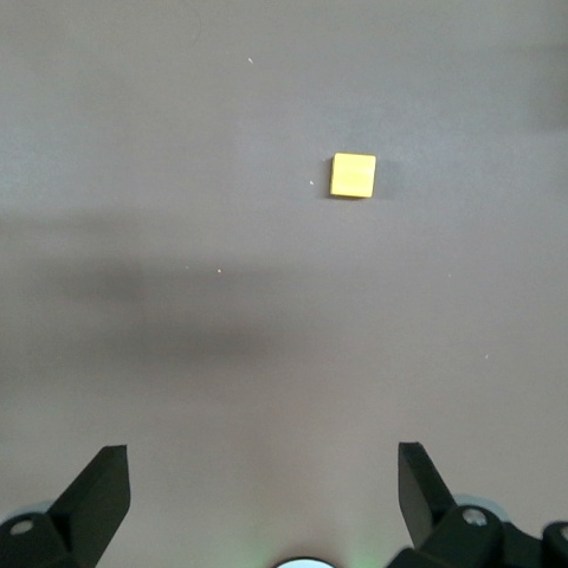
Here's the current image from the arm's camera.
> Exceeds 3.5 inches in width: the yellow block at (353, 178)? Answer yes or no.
no
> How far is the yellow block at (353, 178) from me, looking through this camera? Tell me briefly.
The distance from the camera to the yellow block at (353, 178) is 22.0 inches.
